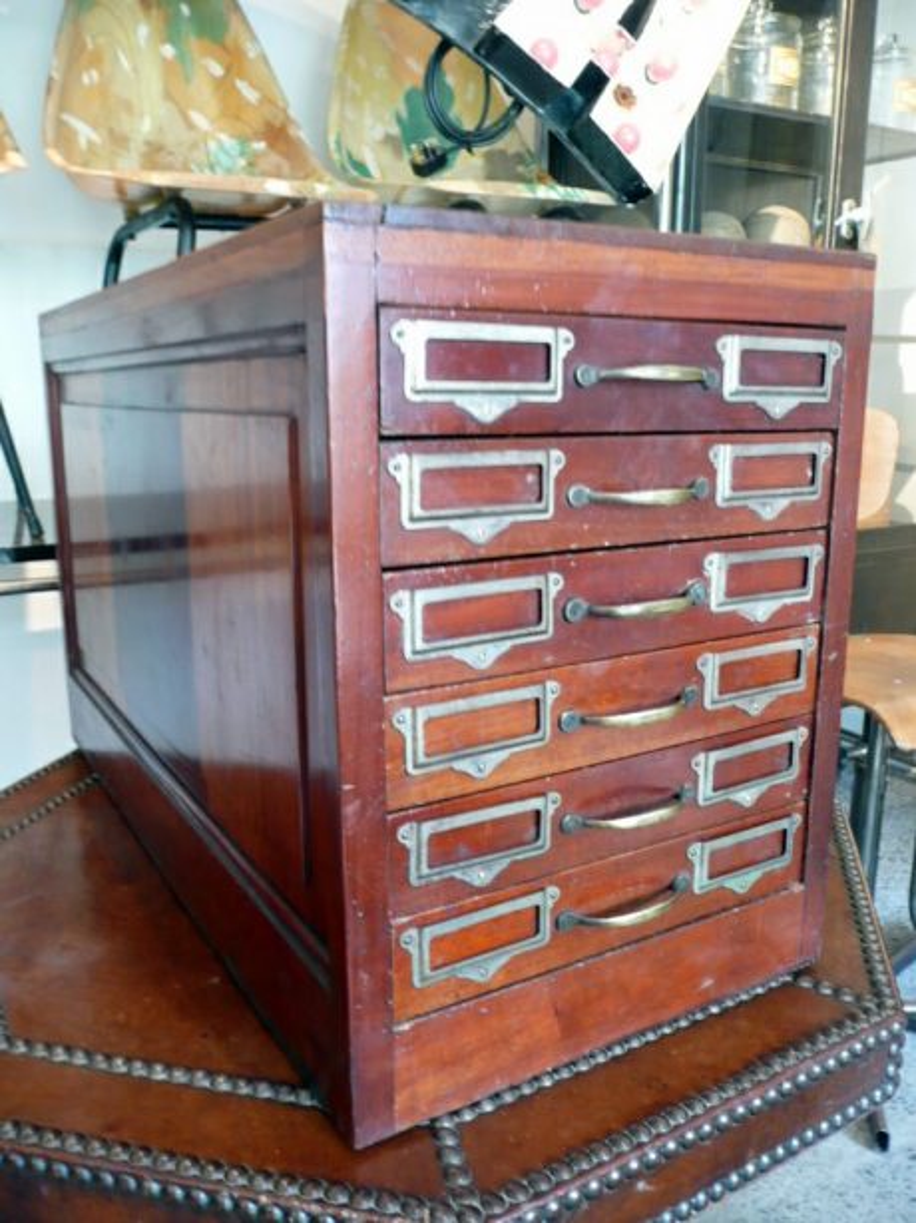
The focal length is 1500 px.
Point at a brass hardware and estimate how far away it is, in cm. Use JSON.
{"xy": [476, 389], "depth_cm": 70.8}
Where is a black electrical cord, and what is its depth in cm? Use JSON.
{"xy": [447, 120], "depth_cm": 106.0}
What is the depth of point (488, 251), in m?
0.698
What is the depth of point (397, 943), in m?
0.731
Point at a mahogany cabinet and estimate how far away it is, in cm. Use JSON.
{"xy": [466, 620], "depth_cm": 72.6}
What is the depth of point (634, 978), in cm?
82.0
